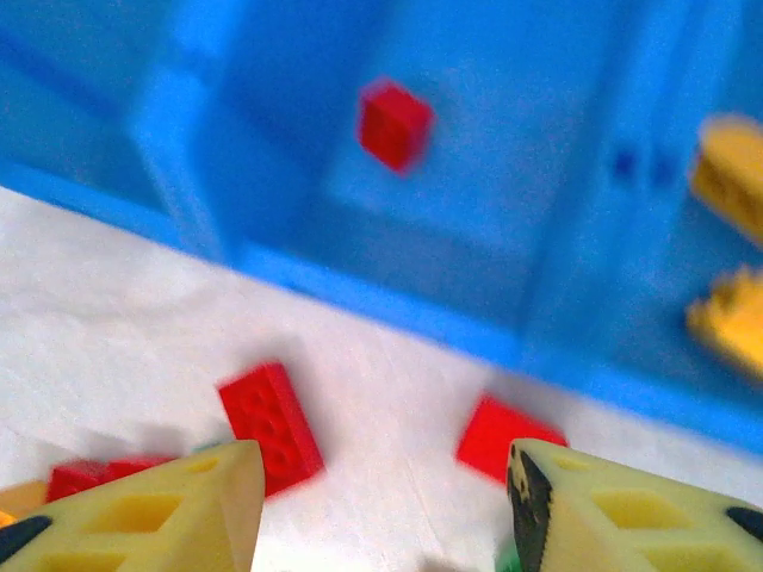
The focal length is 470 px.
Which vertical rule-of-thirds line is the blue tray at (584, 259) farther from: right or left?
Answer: Left
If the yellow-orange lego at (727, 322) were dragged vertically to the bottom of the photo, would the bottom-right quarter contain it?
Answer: Yes
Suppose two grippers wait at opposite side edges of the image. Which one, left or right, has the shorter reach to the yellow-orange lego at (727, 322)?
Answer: Right
